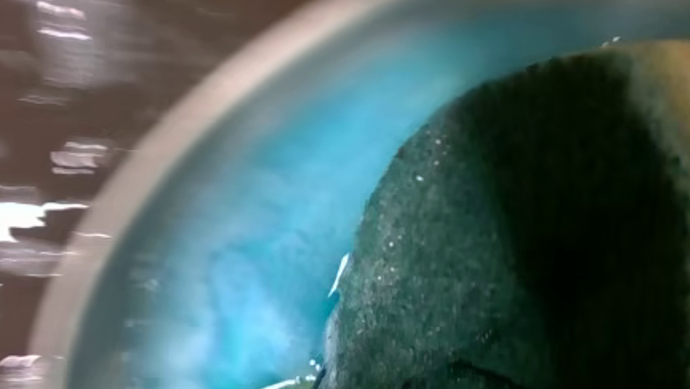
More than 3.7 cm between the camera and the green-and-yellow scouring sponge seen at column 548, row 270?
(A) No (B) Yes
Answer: (B)
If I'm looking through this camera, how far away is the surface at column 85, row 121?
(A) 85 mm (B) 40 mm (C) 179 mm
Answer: (A)
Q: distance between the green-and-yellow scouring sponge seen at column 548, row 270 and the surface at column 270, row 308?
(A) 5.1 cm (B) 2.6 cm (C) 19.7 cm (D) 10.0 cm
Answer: (A)
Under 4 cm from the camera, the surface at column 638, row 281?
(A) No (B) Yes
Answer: (A)
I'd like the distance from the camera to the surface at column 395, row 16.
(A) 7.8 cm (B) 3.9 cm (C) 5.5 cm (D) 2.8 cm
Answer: (A)
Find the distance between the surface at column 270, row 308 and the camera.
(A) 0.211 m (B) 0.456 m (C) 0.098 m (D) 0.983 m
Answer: (C)
